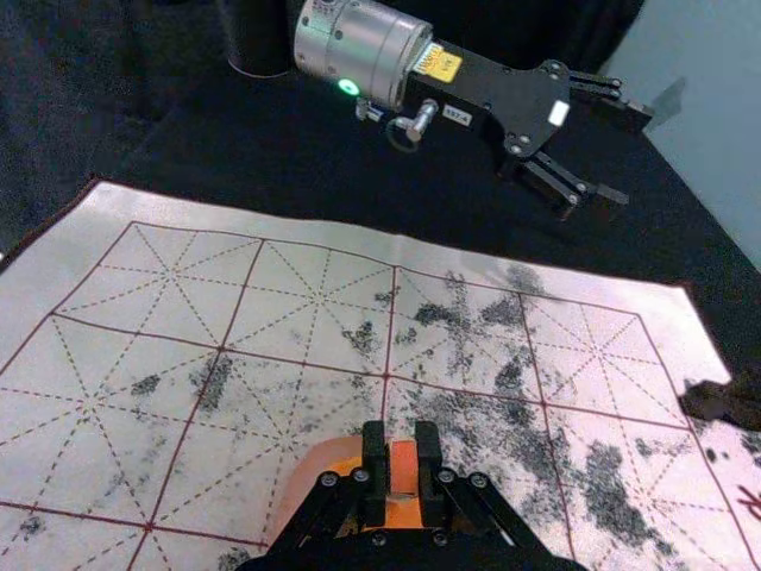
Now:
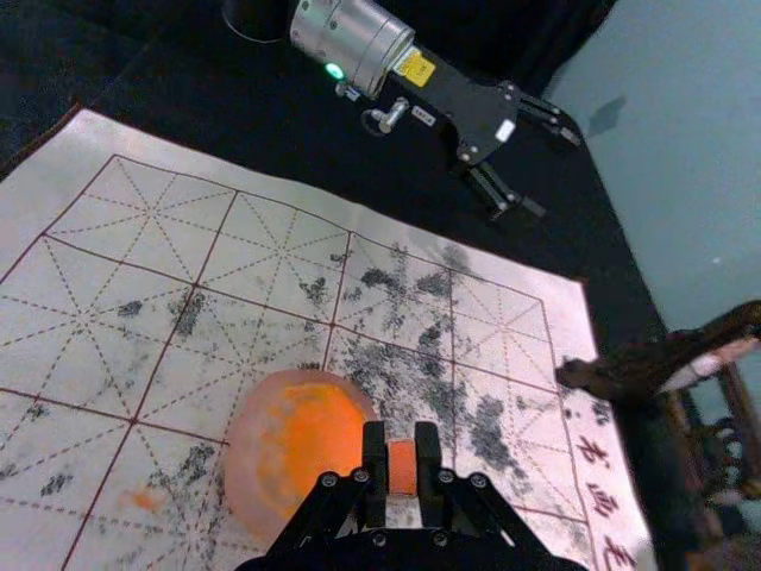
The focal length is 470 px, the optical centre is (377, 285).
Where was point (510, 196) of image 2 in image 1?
[581, 186]
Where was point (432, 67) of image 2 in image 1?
[458, 59]
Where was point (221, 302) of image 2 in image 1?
[252, 365]
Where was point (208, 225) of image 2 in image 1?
[233, 280]
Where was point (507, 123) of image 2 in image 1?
[558, 104]
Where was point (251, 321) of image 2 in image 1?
[288, 383]
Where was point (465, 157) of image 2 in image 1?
[515, 150]
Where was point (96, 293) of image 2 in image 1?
[107, 371]
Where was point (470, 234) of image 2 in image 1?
[535, 251]
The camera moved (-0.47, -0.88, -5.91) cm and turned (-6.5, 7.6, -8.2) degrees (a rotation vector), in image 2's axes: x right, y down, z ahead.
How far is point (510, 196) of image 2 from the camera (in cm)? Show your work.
Same point in image 1: (581, 186)
Lens distortion: small
With the camera's turn undone = (581, 186) rotated by (6.5, -7.6, 8.2) degrees = (530, 161)
Disparity in y = 161 − 196 = -35 px
Pixels from centre = 161 − 285 = -124 px
Depth = (focal length × move down − pixels from centre × move ahead) ÷ disparity = (470 × (-0.88) − (-124) × (-5.91)) ÷ (-35) = (-413.6 − 732.84) ÷ (-35) = -1146.44 ÷ (-35) = 32.8 cm
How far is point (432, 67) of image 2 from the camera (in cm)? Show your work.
Same point in image 1: (458, 59)
Lens distortion: small
With the camera's turn undone = (458, 59) rotated by (6.5, -7.6, 8.2) degrees = (435, 5)
Disparity in y = 5 − 67 = -62 px
Pixels from centre = 5 − 285 = -280 px
Depth = (focal length × move down − pixels from centre × move ahead) ÷ disparity = (470 × (-0.88) − (-280) × (-5.91)) ÷ (-62) = (-413.6 − 1654.8) ÷ (-62) = -2068.4 ÷ (-62) = 33.4 cm
